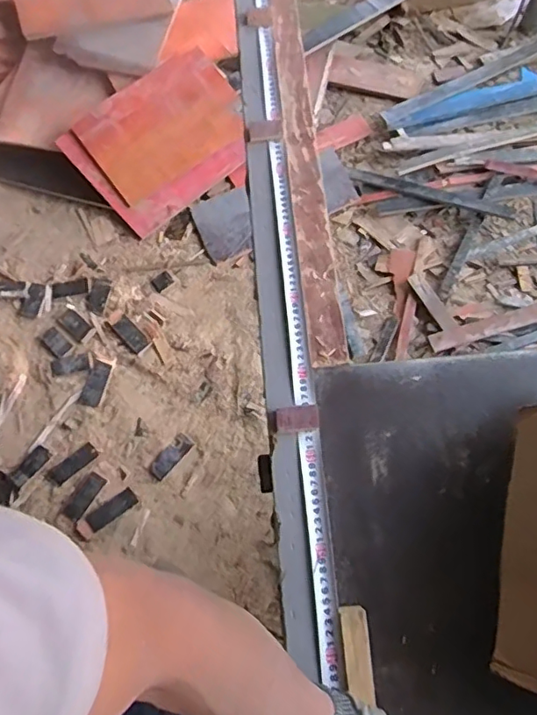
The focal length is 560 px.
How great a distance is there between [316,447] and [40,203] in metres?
1.39

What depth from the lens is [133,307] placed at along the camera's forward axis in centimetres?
155.1

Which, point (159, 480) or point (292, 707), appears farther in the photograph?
point (159, 480)

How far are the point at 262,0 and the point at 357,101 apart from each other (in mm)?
914

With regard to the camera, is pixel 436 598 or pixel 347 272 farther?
pixel 347 272

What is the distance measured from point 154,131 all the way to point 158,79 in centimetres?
15.6

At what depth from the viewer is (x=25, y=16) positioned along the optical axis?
1.74 metres

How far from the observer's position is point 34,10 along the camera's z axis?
5.723 ft

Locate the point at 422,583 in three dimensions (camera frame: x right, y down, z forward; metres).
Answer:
(0.169, 0.247, 0.613)

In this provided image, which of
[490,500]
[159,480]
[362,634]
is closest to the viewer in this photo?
[362,634]

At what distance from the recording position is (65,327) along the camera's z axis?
5.068 ft

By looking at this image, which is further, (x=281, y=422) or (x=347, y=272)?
(x=347, y=272)

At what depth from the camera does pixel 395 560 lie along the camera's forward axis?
62.8cm

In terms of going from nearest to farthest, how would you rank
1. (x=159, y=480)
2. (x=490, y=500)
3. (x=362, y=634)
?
(x=362, y=634) < (x=490, y=500) < (x=159, y=480)

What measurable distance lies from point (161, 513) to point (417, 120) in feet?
4.28

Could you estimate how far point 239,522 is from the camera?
137.3 cm

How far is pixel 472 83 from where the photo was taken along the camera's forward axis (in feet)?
5.44

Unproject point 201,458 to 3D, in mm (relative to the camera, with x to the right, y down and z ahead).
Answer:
(-165, 252, 1424)

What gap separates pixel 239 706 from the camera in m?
0.36

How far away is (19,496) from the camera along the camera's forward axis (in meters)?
1.39

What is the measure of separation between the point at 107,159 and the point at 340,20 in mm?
881

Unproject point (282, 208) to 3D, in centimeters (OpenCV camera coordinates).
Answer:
(2.0, -19.8, 74.6)

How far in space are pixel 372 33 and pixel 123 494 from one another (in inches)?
63.69
